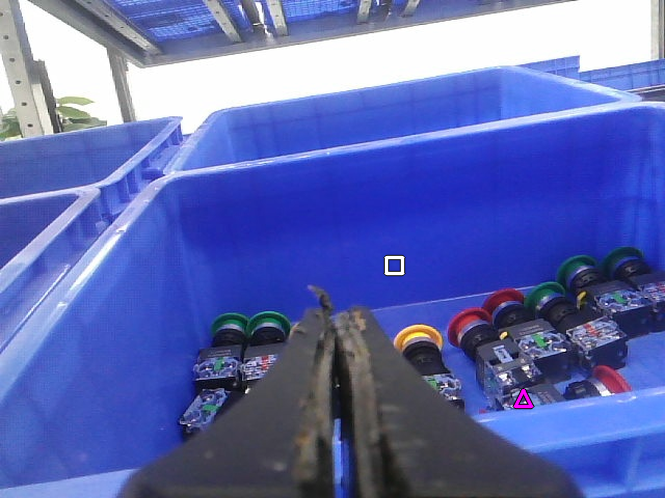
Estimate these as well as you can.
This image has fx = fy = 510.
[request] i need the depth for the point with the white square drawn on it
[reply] 18.1 inches
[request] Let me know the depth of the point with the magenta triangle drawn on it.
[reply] 12.9 inches
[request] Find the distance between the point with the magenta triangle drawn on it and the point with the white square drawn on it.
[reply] 6.5 inches
